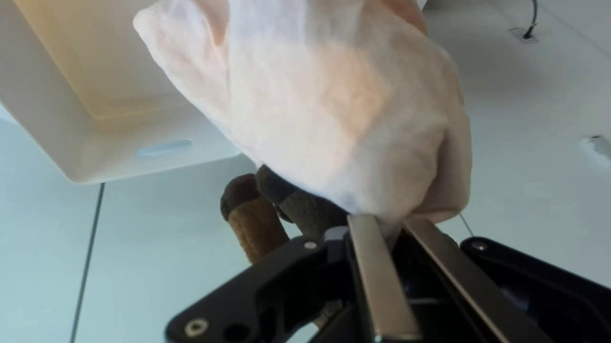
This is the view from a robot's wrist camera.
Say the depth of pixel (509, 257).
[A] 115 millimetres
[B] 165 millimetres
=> A
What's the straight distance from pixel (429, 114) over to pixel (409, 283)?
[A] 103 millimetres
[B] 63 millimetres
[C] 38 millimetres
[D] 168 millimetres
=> B
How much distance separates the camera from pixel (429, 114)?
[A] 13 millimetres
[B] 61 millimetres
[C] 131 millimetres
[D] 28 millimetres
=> C
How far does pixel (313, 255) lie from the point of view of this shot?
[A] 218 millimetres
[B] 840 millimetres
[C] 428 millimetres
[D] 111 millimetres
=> D
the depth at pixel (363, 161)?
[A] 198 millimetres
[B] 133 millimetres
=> B
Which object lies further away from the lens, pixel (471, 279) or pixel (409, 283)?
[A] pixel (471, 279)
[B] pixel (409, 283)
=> B
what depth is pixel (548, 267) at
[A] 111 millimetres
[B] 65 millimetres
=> A
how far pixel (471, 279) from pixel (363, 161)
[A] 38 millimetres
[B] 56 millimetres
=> B
